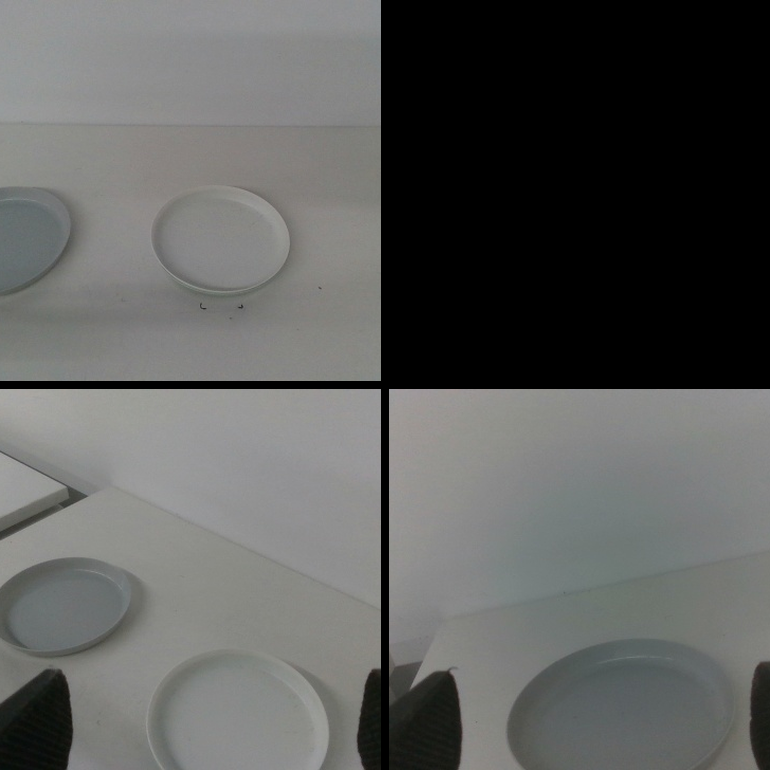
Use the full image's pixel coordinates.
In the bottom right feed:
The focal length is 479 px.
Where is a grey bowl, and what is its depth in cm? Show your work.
Pixel: (621, 706)
Opposite edges: (514, 704), (733, 704)
Apparent size = 733 - 514 = 219 px
Physical size ~ 18.9 cm
Depth = focal length * physical size / apparent size = 479 * 18.9 / 219 = 41.3 cm
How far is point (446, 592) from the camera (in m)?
0.647
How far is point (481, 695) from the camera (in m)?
0.481
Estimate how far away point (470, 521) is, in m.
0.609
